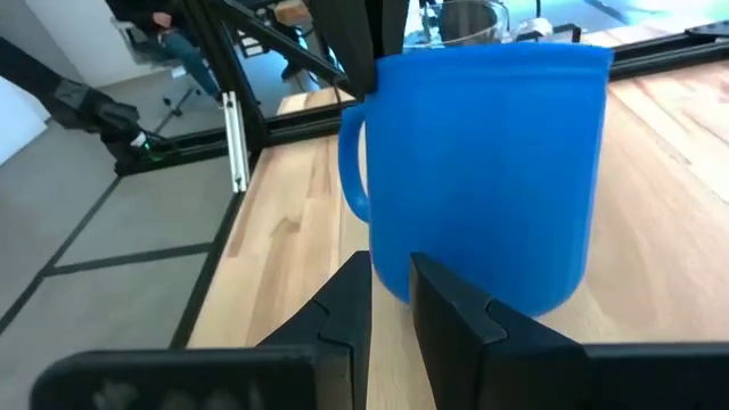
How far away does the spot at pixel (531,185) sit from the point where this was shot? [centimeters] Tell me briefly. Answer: In camera coordinates, the spot at pixel (531,185) has a depth of 11.4 cm.
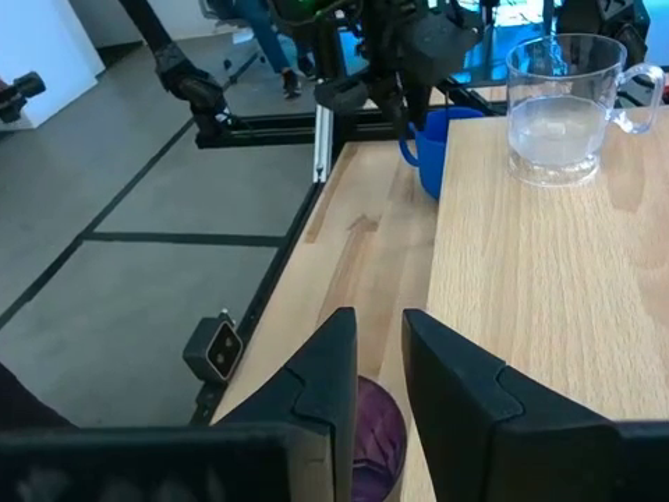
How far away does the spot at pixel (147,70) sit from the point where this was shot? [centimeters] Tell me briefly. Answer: In camera coordinates, the spot at pixel (147,70) has a depth of 403.8 cm.
